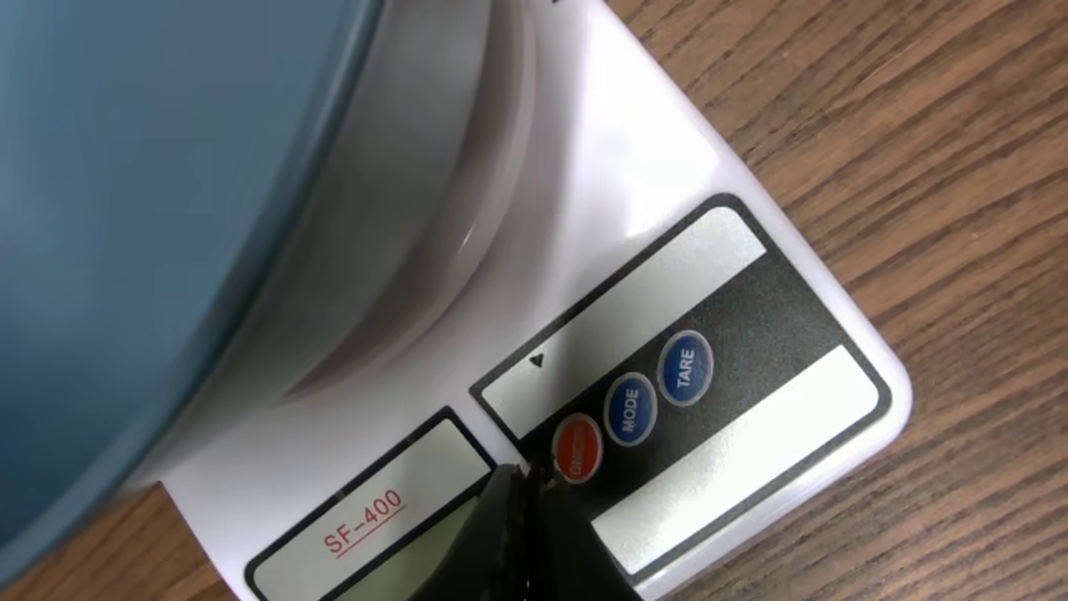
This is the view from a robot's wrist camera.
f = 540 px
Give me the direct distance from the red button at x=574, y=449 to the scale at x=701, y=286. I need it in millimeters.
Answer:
It comes to 44 millimeters.
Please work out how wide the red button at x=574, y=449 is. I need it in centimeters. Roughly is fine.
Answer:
1 centimeter, roughly.
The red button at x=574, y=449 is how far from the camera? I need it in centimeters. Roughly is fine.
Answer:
I'd estimate 12 centimeters.
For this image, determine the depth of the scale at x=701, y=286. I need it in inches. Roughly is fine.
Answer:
It's about 4 inches away.
